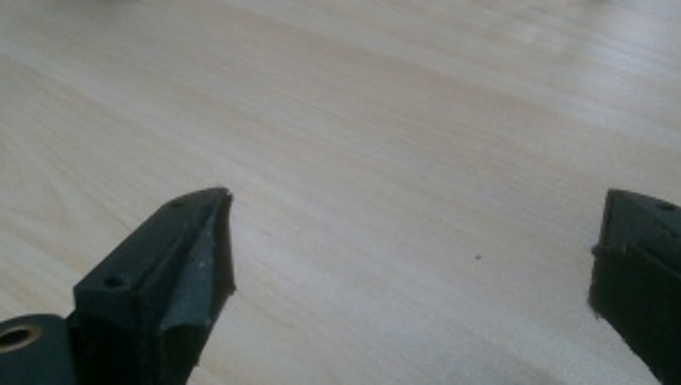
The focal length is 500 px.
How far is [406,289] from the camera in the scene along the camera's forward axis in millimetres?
150

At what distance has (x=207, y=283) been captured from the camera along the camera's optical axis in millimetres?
83

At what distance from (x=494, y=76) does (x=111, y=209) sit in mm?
155

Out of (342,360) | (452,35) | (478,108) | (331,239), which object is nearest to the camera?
(342,360)

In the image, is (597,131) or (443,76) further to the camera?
(443,76)

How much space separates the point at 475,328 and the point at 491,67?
11.0 centimetres

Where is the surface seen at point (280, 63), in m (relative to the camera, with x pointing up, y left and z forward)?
(0.057, 0.026, 0.221)

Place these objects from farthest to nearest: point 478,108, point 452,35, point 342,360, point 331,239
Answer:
1. point 452,35
2. point 478,108
3. point 331,239
4. point 342,360

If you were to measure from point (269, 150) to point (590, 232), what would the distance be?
11.6cm

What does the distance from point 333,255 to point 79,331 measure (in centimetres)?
9.9

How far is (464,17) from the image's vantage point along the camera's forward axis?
220 mm

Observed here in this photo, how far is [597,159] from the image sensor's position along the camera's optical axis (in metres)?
0.17

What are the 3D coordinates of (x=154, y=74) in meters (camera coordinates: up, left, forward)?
(0.054, 0.084, 0.230)

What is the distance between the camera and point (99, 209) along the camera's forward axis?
187 mm

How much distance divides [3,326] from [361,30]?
0.625 ft

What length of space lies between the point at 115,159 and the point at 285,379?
11.6 cm

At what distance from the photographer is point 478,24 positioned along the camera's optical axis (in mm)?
216

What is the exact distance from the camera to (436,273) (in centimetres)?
15.1

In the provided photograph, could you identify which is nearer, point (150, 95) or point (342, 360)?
point (342, 360)

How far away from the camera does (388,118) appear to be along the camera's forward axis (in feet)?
0.63

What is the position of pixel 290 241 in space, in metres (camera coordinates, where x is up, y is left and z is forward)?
(-0.016, 0.016, 0.166)

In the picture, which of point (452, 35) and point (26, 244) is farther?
point (452, 35)

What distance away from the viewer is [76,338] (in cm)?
6.7
